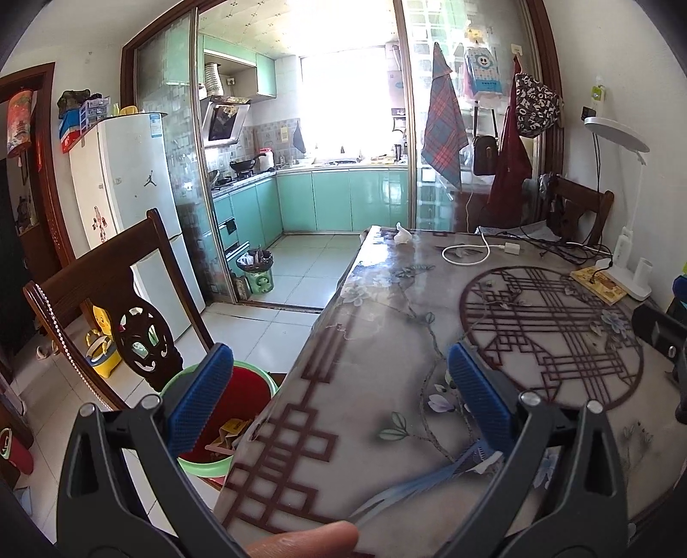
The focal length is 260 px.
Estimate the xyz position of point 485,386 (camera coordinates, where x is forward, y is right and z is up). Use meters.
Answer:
(0.074, 0.049, -0.040)

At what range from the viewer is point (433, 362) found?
0.337m

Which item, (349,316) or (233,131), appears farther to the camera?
(233,131)

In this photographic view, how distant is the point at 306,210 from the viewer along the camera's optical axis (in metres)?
2.886

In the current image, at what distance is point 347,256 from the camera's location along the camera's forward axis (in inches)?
95.43

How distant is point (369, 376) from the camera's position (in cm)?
32.8

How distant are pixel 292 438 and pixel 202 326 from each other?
1.750 ft

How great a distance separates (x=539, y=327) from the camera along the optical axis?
357 millimetres

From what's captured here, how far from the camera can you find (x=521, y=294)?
449mm

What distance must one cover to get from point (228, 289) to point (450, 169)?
1.639 metres

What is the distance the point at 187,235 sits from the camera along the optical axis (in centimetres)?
170.1

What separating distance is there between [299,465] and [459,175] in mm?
1189

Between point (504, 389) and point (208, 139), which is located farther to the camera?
point (208, 139)

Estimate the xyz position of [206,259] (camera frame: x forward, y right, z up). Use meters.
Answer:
(1.755, -0.995, 0.076)

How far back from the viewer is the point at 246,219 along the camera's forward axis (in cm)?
230.2

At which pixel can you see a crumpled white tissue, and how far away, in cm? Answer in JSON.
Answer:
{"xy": [403, 235], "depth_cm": 69.9}

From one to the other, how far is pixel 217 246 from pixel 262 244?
37.65 inches

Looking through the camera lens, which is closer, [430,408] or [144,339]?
[430,408]
